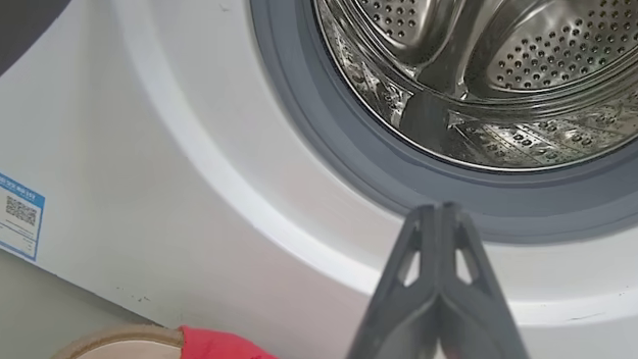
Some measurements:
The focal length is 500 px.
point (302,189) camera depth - 415 mm
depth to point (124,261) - 506 mm
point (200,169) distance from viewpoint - 407 mm
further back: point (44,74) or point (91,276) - Point (91,276)
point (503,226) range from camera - 373 mm
